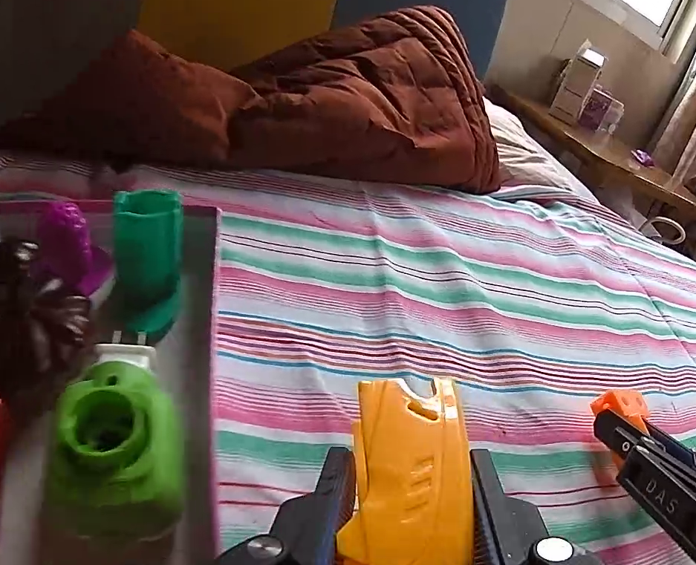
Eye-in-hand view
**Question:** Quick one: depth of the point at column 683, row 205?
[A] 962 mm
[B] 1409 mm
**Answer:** A

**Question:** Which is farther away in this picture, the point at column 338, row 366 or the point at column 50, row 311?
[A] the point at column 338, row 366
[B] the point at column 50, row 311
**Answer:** A

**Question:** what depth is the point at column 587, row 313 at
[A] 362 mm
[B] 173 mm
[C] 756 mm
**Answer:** A

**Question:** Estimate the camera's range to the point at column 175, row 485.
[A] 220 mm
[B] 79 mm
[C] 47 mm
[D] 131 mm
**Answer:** D

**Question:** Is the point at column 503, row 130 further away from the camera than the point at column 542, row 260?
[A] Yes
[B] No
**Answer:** A

